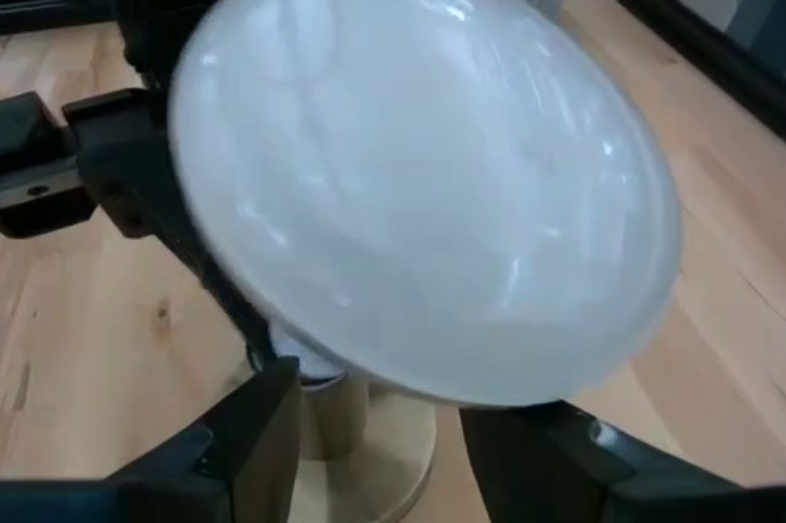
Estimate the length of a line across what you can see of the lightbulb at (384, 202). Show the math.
Real size ≈ 8.2 cm
Edges: (188, 202), (676, 202)
Size in pixels = 676 − 188 = 488 px
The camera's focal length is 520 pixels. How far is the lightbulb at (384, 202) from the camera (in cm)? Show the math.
Distance from the camera = focal length × real size ÷ size in pixels = 520 × 8.2 ÷ 488 = 8.7 cm
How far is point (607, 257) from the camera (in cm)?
8.0
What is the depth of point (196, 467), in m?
0.061
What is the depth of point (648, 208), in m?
0.084
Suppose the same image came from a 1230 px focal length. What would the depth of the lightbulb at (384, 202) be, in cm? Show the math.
Distance from the camera = focal length × real size ÷ size in pixels = 1230 × 8.2 ÷ 488 = 20.7 cm
